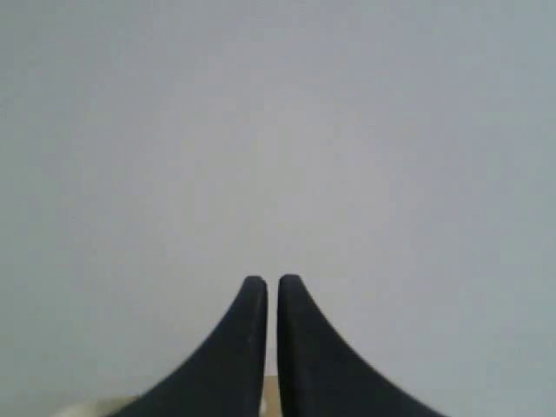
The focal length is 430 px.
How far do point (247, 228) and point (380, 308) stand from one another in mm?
240

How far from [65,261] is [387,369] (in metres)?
0.53

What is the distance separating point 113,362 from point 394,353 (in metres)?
0.44

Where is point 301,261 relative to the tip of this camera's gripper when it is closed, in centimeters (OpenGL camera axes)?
(3.8, -7.9, -54.2)

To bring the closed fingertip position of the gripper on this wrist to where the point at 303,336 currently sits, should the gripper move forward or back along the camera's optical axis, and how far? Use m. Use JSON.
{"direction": "back", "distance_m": 0.036}

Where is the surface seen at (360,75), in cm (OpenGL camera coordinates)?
(12.4, 17.2, -64.1)

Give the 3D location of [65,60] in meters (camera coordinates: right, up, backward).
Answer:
(-0.312, 0.192, -0.640)

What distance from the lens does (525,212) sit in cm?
64.8

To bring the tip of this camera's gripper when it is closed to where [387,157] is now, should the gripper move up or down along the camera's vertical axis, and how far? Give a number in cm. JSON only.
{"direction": "up", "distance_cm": 8.1}

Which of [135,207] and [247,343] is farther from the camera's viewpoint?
[135,207]

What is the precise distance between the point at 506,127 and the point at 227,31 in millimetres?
438

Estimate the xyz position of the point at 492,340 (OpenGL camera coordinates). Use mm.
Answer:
(328, -230, -658)

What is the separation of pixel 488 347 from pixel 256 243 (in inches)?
15.21

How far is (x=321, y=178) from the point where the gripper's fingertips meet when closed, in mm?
541

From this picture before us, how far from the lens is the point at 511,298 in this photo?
655 millimetres

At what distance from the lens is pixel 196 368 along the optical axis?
7.5cm

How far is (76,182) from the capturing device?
657mm

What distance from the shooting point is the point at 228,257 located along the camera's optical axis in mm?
664

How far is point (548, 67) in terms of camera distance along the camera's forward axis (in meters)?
0.64

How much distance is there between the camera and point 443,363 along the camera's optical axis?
66.0 centimetres

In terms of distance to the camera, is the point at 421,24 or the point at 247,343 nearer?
the point at 247,343

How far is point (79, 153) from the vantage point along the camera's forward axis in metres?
0.65

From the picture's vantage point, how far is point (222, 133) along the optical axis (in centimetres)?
64.8

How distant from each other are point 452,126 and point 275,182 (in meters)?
0.28
